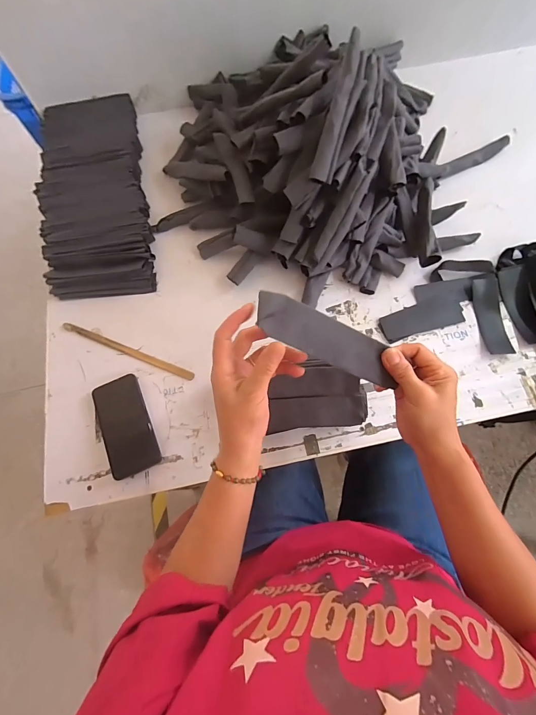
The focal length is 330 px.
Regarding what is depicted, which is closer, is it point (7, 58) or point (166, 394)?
point (166, 394)

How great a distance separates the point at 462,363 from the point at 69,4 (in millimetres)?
1030

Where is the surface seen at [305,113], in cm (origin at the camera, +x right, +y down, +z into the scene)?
(5.9, -37.9, 52.2)

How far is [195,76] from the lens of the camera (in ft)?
2.763

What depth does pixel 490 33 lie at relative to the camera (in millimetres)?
1097

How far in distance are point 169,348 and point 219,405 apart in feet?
1.011

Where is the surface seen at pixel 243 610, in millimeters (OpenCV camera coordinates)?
(-22, 226, 285)

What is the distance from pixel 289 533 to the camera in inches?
19.38

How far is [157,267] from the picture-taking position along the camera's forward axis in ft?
2.224

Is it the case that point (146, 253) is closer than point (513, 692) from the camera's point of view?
No

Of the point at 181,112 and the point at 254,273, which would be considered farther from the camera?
the point at 181,112

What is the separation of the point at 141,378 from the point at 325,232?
40.9cm

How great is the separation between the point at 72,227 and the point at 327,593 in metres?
0.739

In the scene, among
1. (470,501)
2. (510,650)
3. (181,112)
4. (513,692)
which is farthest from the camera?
(181,112)

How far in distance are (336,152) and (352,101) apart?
0.072 metres

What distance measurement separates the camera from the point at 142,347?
61.3cm

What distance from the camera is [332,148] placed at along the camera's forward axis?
51.6 centimetres

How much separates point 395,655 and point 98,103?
1087 millimetres

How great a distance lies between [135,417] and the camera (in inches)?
22.08

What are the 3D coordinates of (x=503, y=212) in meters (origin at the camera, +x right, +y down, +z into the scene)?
(0.495, -0.302, 0.682)

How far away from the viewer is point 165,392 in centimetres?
58.0

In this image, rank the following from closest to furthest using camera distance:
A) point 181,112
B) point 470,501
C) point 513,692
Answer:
point 513,692
point 470,501
point 181,112

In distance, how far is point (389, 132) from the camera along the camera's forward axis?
0.556m
